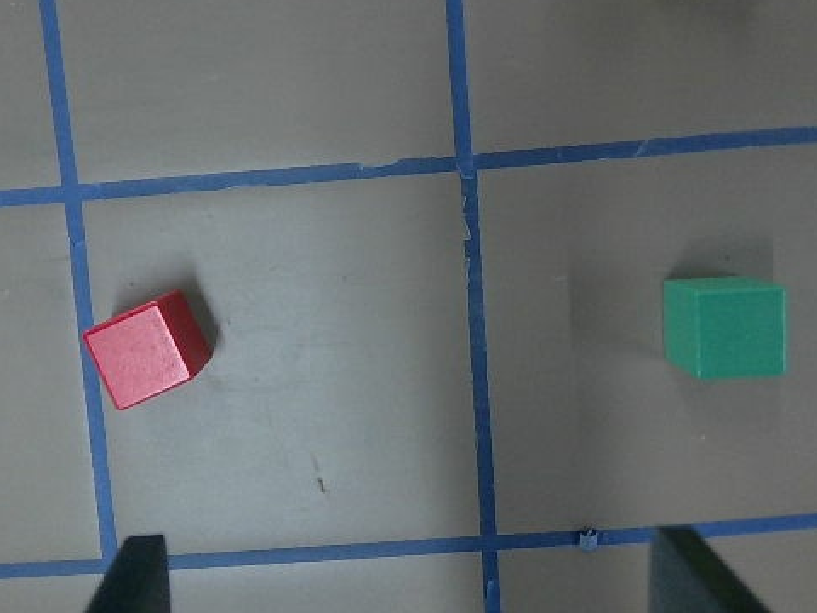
Q1. The red block seen at (147,348) — how wide is it in reality?
A1. roughly 65 millimeters

Q2. The green block seen at (724,329) from the red block seen at (147,348), distance?
A2. roughly 316 millimeters

